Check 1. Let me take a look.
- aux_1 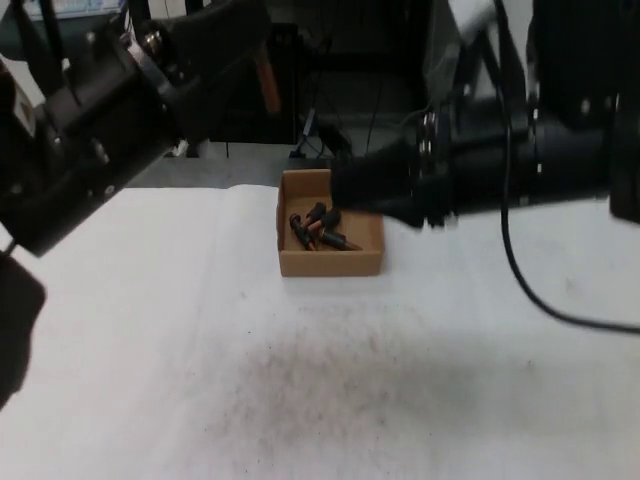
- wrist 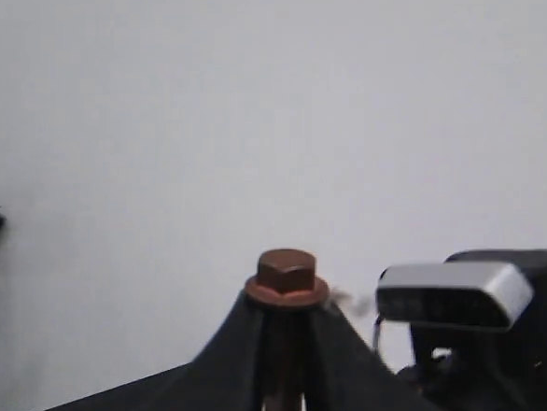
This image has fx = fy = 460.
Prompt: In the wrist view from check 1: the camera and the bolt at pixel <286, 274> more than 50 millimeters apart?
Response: yes

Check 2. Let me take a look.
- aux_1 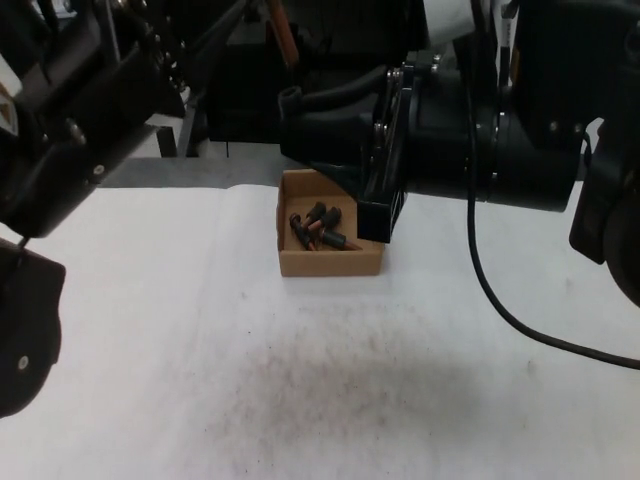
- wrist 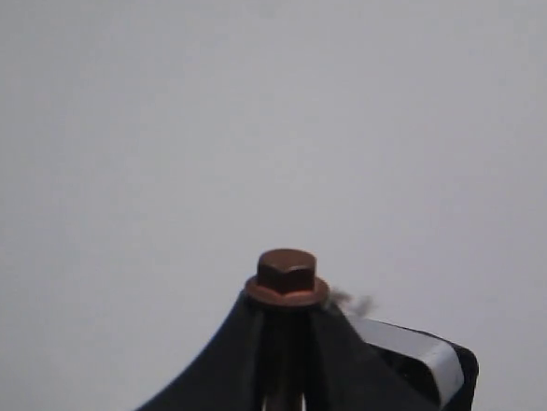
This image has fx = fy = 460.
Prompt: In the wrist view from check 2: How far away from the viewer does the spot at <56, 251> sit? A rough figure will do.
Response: 677 millimeters

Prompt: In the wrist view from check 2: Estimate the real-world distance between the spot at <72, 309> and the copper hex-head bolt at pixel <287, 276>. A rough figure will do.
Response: 663 millimeters

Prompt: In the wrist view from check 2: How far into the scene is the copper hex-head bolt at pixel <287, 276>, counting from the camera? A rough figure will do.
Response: 103 millimeters

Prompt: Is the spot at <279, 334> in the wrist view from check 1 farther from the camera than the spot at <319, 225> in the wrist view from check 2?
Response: no

